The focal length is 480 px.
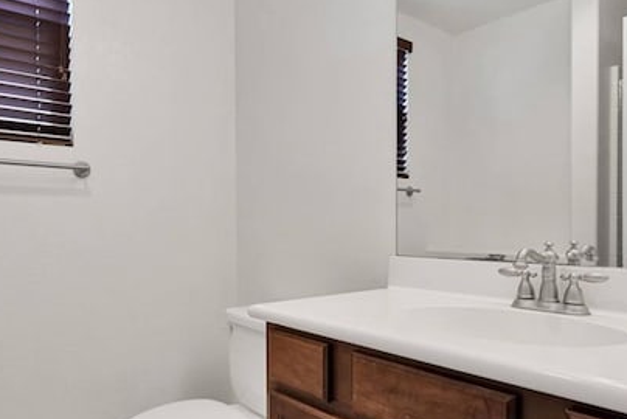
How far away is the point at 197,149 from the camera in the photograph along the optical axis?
199 cm

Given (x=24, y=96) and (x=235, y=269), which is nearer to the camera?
(x=24, y=96)

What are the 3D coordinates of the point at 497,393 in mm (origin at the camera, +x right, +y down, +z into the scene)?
(257, 262, 699)

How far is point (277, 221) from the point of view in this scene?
1896mm

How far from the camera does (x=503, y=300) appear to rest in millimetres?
1238

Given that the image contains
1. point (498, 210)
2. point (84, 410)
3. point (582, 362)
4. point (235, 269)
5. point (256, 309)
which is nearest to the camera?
point (582, 362)

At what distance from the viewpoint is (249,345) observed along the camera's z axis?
163 centimetres

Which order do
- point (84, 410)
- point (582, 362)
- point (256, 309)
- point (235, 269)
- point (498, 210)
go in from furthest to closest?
1. point (235, 269)
2. point (84, 410)
3. point (498, 210)
4. point (256, 309)
5. point (582, 362)

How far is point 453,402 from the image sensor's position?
742mm

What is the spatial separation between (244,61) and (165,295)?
105 centimetres

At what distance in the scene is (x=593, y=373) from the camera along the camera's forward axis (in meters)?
0.63

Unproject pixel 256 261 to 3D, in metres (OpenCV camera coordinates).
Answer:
(-0.24, 0.22, 1.98)

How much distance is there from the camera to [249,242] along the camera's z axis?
203cm

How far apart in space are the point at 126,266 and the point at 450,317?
120 centimetres

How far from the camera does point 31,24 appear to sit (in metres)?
1.62

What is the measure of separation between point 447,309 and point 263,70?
4.14 ft

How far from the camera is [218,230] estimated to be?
2036 millimetres

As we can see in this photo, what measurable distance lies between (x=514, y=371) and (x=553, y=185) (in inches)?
29.1

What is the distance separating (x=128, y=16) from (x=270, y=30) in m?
0.55

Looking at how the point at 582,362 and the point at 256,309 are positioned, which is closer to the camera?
the point at 582,362

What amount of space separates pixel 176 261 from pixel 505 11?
4.53 ft

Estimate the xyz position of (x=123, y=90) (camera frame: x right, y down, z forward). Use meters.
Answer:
(-0.72, -0.45, 1.78)

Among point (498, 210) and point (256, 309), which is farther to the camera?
point (498, 210)
